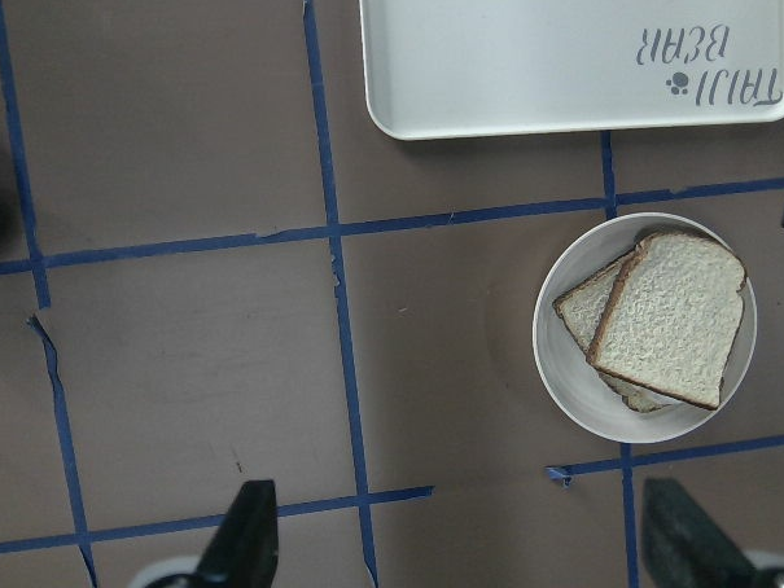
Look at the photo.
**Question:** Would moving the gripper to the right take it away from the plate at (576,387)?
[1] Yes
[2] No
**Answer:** [2]

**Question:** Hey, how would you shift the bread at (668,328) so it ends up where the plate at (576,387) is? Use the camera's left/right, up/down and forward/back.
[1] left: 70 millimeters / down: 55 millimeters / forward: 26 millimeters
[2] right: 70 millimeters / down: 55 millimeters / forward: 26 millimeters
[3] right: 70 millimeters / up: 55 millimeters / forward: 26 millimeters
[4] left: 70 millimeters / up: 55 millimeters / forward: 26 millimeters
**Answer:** [1]

